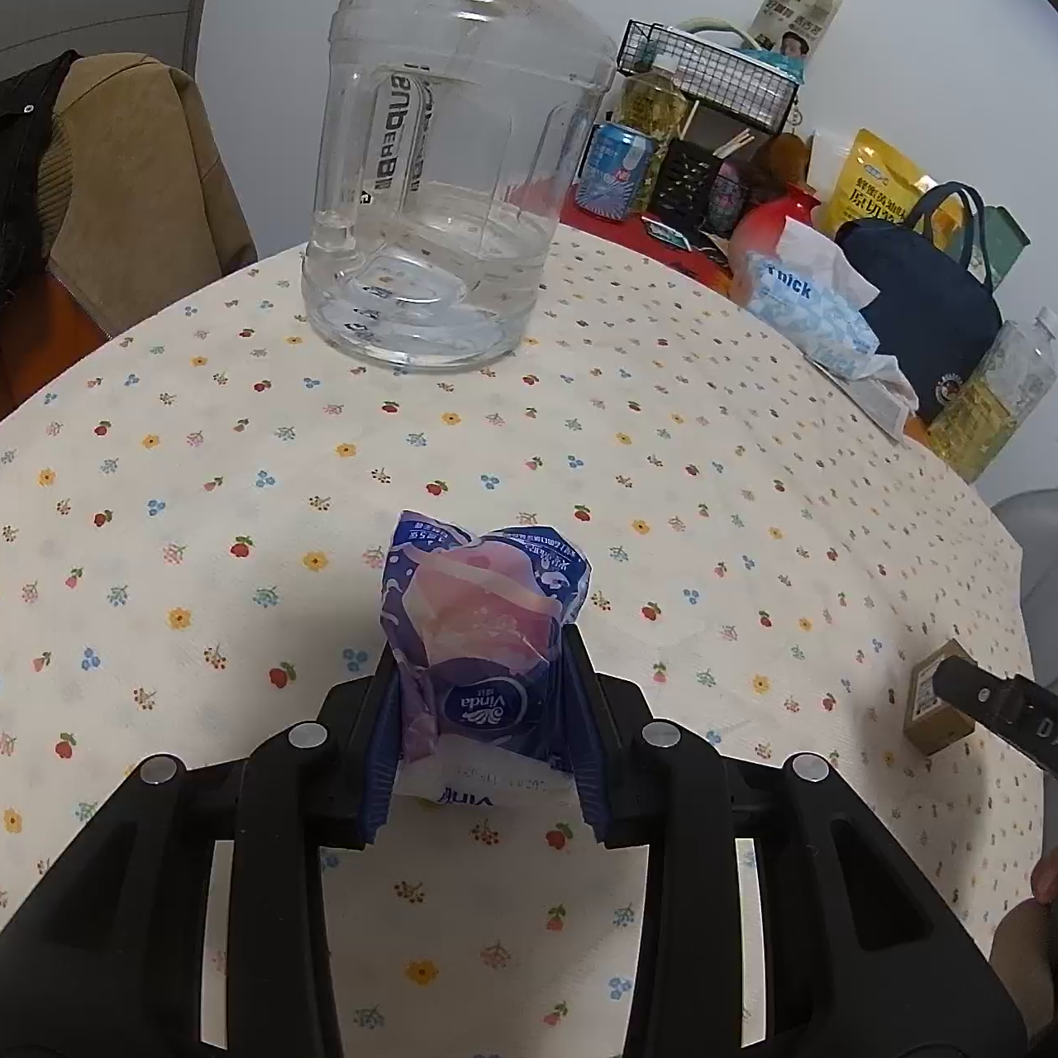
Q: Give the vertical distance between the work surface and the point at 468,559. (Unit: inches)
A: Approximately 1.6 inches
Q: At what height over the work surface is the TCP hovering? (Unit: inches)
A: Approximately 0.8 inches
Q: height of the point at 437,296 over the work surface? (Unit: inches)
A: Approximately 1.5 inches
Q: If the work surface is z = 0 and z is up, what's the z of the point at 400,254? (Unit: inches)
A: Approximately 2.1 inches
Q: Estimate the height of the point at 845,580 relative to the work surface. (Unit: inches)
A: Approximately 0.0 inches
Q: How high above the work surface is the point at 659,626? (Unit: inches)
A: Approximately 0.0 inches
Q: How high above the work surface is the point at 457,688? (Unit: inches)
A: Approximately 1.3 inches
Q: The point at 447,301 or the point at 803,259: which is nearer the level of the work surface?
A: The point at 447,301
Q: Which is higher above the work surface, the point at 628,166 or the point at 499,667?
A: The point at 628,166
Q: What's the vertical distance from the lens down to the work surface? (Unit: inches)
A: Approximately 5.5 inches
